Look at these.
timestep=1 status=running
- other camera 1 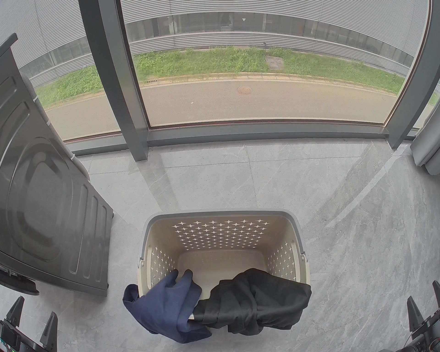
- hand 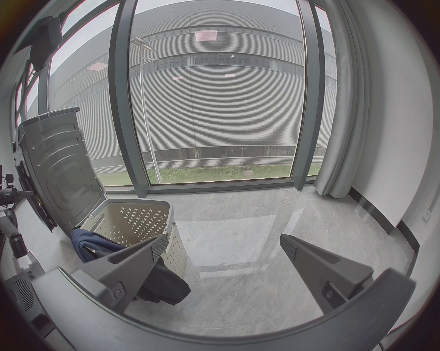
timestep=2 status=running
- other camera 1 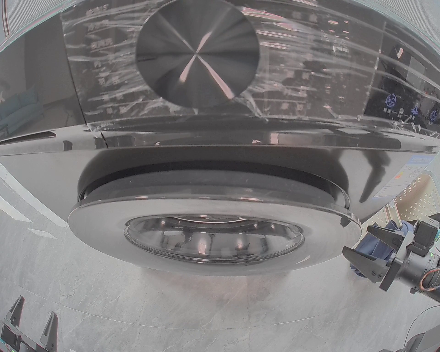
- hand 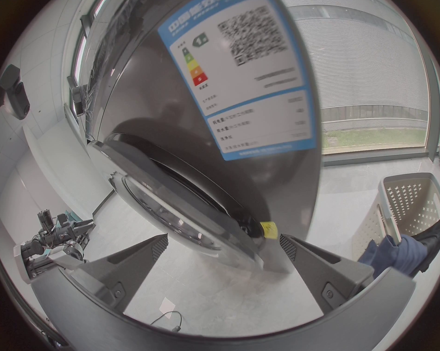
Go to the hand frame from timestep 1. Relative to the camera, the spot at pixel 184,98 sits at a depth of 0.767 m.
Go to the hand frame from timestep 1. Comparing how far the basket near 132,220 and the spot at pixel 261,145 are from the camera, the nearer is the basket near 132,220.
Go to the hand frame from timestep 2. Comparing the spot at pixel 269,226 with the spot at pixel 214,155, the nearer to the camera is the spot at pixel 214,155.
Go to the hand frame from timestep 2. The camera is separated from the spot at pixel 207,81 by 0.060 m.
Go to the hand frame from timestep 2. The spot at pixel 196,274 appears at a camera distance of 0.554 m.
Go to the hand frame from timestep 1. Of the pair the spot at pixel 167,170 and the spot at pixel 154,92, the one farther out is the spot at pixel 167,170.
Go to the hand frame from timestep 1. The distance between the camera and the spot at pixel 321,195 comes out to 0.940 m.
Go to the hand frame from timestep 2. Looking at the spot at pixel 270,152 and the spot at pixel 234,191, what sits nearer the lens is the spot at pixel 270,152.
